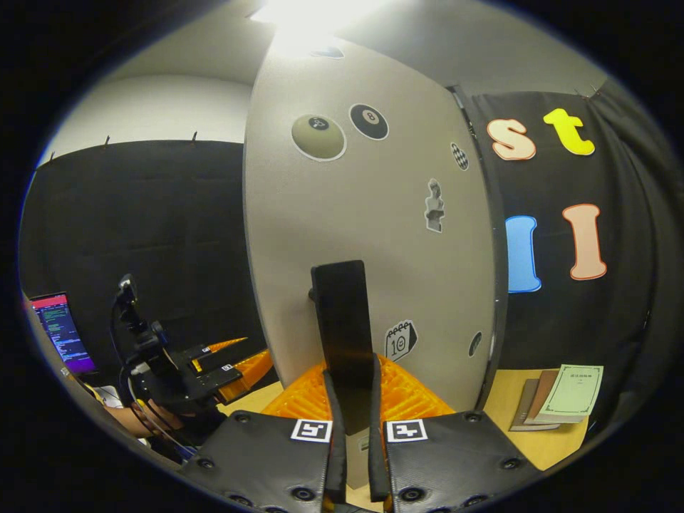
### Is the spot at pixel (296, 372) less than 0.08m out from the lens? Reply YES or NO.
NO.

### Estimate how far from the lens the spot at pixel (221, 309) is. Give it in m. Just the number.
0.715

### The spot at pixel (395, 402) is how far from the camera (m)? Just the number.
0.078

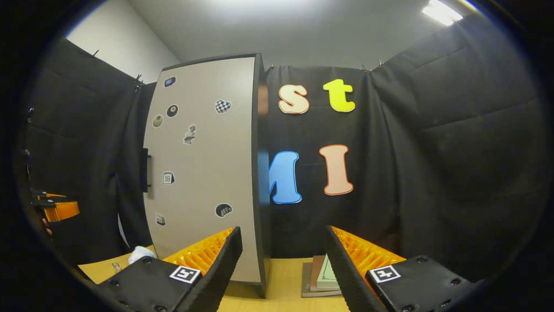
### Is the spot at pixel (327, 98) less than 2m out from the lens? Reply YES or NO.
YES.

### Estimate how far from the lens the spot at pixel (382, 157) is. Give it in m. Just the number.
0.856

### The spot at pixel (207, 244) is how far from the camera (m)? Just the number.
0.106

